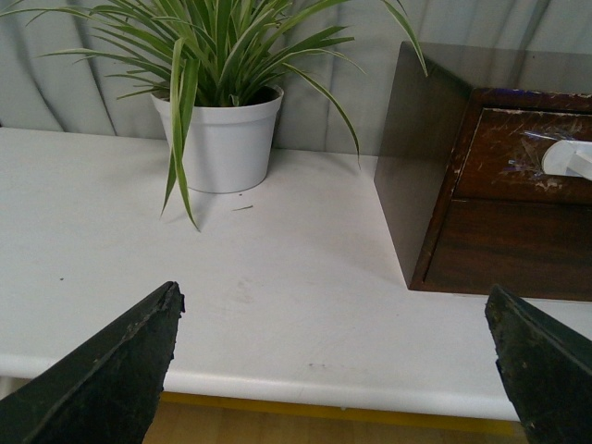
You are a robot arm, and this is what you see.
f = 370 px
Quick one: the point at (331, 114) or the point at (177, 147), which is farther out from the camera? Return JSON.

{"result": "point at (331, 114)"}

Could you tell me how far apart the point at (14, 321) and the point at (173, 14) really are? I need it in m. A rough figure will do. Return JSON.

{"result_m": 0.39}

Camera-to-point at (14, 321) range? I need it in m. A rough figure will do. Return JSON.

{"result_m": 0.34}

